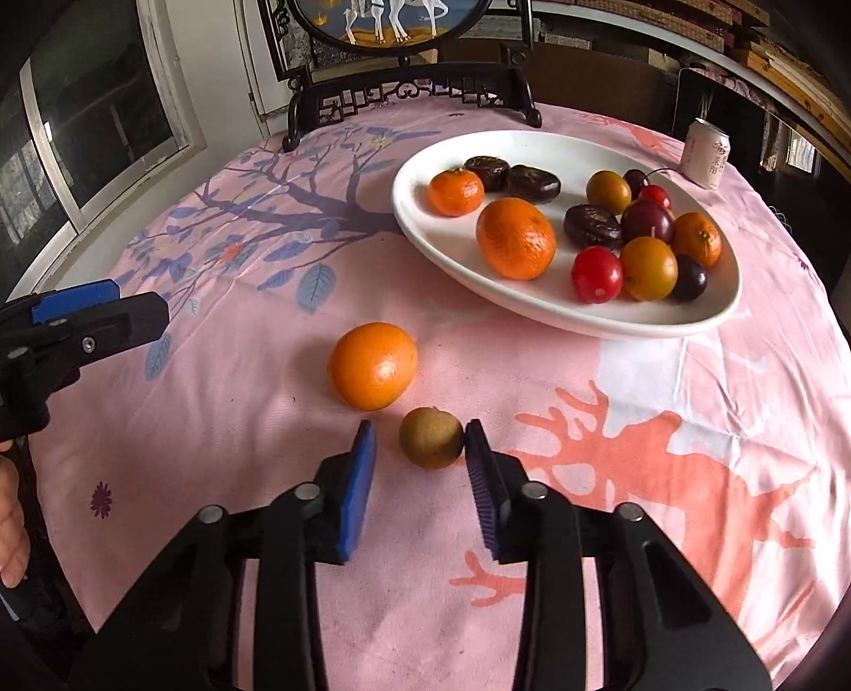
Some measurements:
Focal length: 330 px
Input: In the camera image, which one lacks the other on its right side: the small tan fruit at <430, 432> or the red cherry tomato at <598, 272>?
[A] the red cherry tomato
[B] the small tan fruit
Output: [A] the red cherry tomato
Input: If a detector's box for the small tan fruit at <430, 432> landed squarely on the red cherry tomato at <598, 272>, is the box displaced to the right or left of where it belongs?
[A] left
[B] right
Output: [B] right
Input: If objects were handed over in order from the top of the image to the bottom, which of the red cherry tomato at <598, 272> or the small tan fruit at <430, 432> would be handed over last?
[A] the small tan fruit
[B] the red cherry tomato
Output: [A] the small tan fruit
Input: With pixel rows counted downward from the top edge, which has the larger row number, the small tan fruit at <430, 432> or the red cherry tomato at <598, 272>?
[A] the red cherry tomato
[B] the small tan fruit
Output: [B] the small tan fruit
